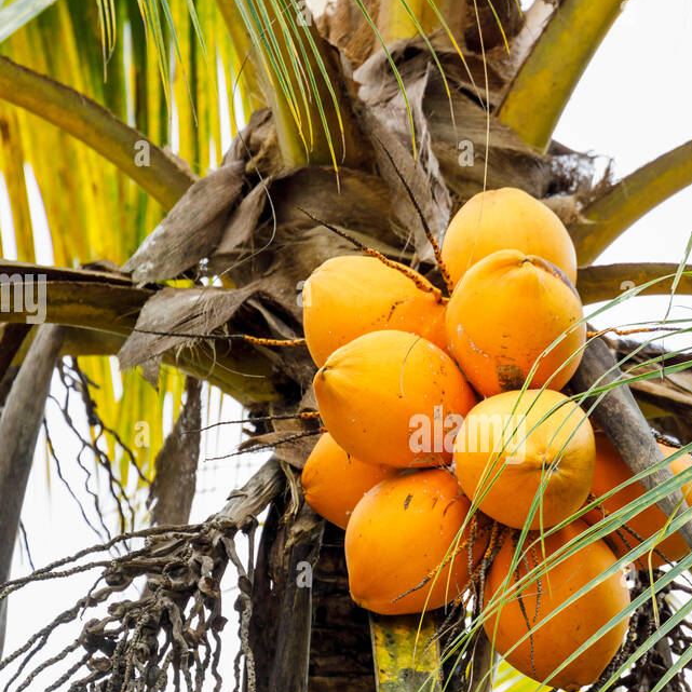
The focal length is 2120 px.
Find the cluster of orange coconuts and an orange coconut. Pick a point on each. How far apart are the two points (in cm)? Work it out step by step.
Cluster of orange coconuts: pixel (477, 441), depth: about 264.1 cm
Orange coconut: pixel (393, 399), depth: about 274.2 cm
Gap in the image plane: about 12.2 cm
Depth gap = 274.2 - 264.1 = 10.1 cm
Distance = sqrt(gap in the image plane^2 + depth gap^2) = sqrt(12.2^2 + 10.1^2) = 15.8 cm
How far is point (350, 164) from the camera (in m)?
3.415
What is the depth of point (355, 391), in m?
2.733
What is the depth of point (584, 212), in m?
3.649
